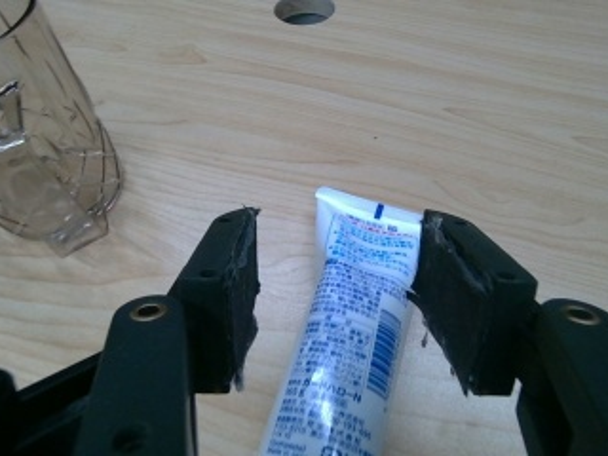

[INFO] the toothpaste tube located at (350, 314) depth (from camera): 0.151 meters
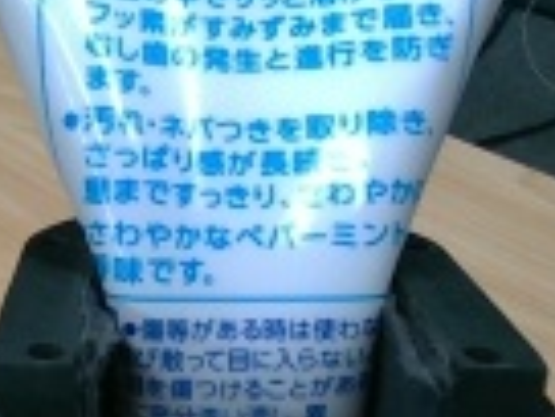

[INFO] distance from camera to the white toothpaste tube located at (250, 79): 0.082 meters
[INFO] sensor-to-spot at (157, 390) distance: 0.086 meters
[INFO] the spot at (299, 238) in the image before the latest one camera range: 0.211 meters
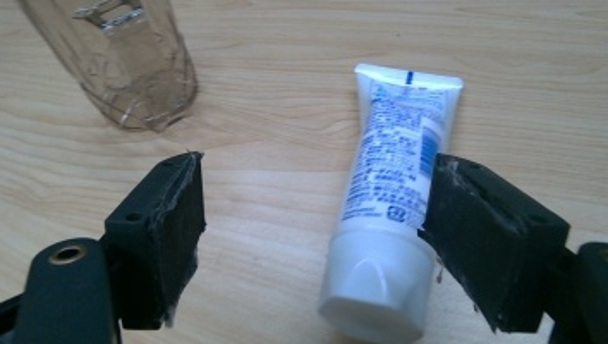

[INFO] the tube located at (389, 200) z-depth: 0.140 meters
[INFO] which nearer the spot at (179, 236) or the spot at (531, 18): the spot at (179, 236)
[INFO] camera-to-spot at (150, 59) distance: 0.219 meters
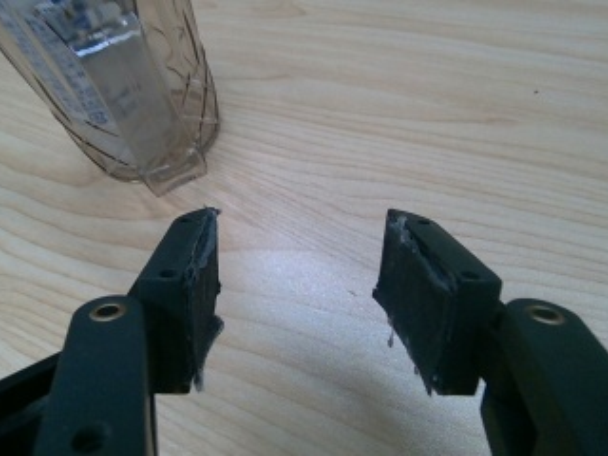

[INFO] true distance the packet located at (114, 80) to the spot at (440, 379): 0.139 meters
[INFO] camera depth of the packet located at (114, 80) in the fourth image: 0.142 meters
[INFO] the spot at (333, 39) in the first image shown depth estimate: 0.309 meters
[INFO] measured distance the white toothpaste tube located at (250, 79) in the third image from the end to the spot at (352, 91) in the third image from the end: 0.009 meters
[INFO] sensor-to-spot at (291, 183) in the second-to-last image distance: 0.201 meters
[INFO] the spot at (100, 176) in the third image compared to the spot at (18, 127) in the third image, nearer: the spot at (100, 176) in the third image
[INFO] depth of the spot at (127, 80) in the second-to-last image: 0.217 meters
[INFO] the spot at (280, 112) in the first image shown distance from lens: 0.265 meters
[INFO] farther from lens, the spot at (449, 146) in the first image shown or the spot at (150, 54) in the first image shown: the spot at (150, 54) in the first image shown
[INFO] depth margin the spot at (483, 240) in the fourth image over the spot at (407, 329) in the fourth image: 0.067 meters
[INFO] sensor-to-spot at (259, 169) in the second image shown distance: 0.083 meters
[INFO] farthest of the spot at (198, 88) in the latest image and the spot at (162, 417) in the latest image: the spot at (198, 88) in the latest image
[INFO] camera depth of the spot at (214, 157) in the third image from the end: 0.083 meters
